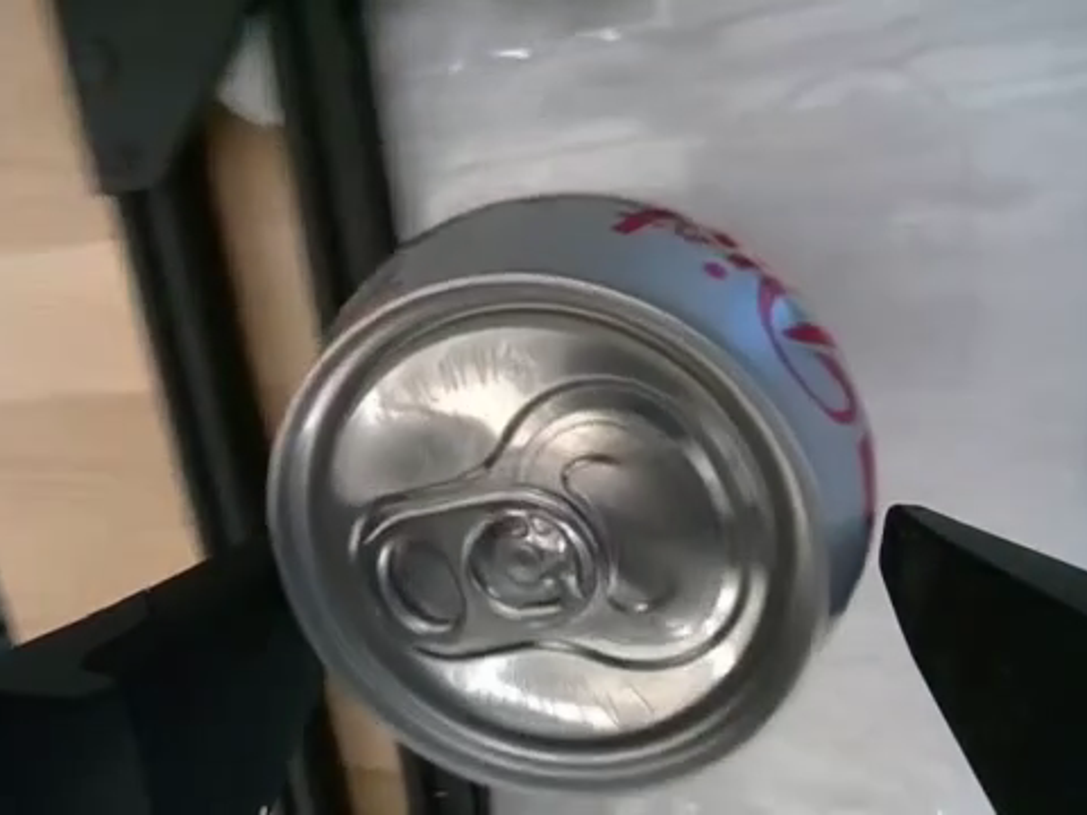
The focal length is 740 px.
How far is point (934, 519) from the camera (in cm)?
9.8
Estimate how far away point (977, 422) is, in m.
0.168
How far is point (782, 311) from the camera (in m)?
0.085
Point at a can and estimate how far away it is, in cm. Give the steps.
Position in the image: (574, 462)
Opposite edges: (332, 339), (811, 646)
Size in pixels = sqrt((811 - 332)^2 + (646 - 339)^2) = 569 px
True size ≈ 6.2 cm
Distance from the camera = focal length * true size / size in pixels = 740 * 6.2 / 569 = 8.1 cm
